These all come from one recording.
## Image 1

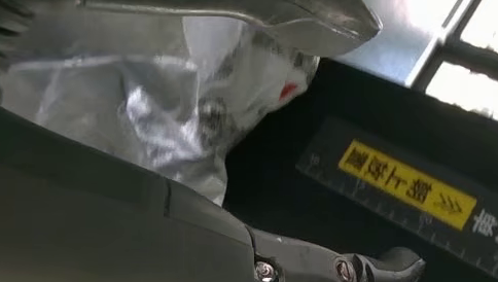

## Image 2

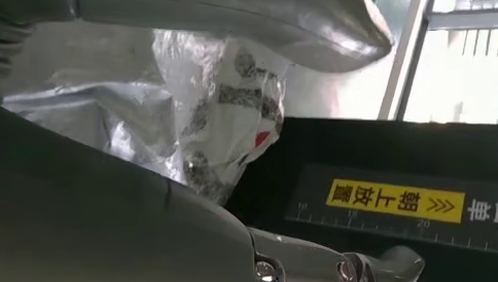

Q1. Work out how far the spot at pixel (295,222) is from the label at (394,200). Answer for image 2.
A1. 0.07 m.

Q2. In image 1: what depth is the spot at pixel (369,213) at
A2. 0.28 m.

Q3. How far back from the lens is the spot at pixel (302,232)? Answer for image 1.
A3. 0.29 m.

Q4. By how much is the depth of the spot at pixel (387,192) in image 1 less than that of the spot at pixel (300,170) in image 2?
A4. 0.05 m.

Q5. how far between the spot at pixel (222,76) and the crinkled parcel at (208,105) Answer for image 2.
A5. 0.02 m.

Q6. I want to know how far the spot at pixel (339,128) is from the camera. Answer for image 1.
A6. 0.31 m.

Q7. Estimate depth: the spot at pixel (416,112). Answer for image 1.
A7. 0.30 m.

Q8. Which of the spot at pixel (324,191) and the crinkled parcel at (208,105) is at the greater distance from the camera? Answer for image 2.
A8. The spot at pixel (324,191).

